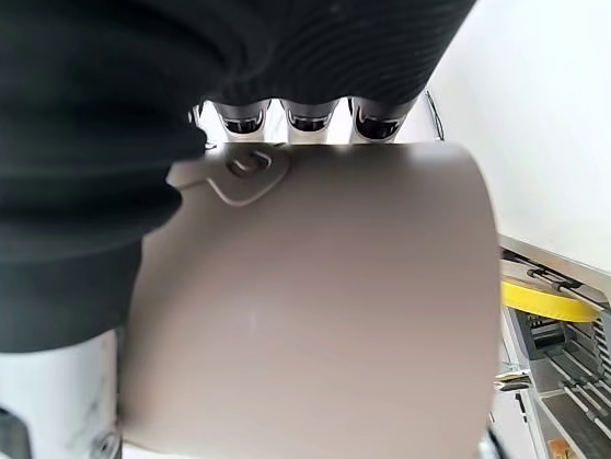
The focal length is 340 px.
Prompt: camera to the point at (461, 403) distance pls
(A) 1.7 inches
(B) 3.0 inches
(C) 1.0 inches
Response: B

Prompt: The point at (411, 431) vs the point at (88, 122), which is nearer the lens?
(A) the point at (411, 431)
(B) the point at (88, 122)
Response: B

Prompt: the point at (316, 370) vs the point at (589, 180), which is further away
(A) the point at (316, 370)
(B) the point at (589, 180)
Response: B

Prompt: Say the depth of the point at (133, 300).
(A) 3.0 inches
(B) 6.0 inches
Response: A

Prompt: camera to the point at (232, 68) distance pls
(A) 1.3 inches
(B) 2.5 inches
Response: B

